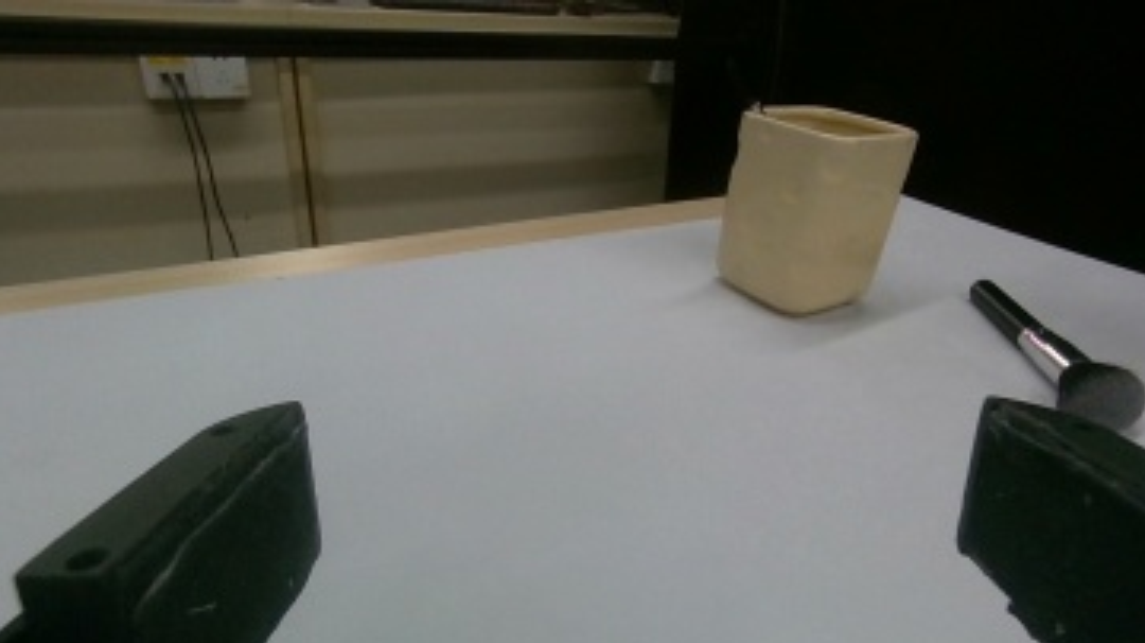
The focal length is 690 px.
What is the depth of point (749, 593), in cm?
23.4
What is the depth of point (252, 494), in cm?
7.4
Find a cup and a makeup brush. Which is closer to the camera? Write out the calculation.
Cup: pixel (825, 157), depth ≈ 37.2 cm
Makeup brush: pixel (1102, 389), depth ≈ 33.4 cm
Comparison: 33.4 < 37.2
Closer: makeup brush
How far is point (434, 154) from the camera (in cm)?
159.7
